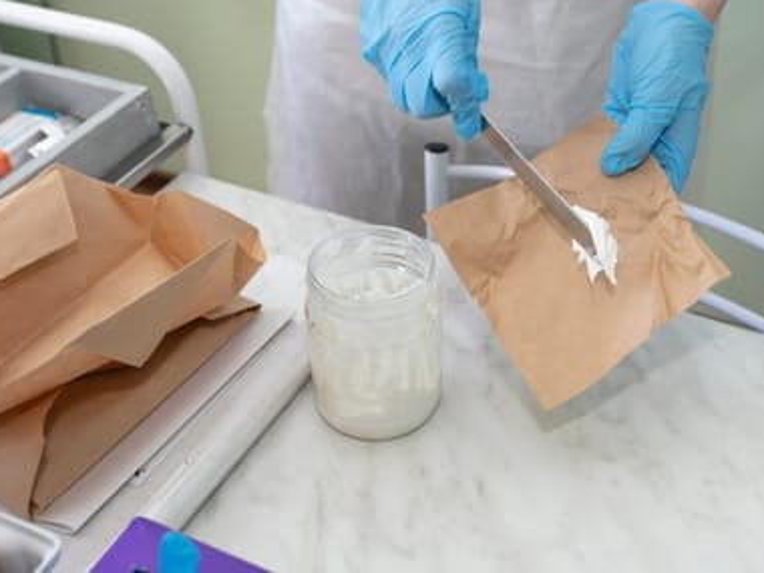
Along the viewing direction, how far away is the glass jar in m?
~0.702 m
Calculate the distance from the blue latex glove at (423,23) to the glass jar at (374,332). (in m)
~0.243 m
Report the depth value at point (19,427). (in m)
~0.674 m
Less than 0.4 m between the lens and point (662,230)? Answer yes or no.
no
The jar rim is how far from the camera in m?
~0.767 m
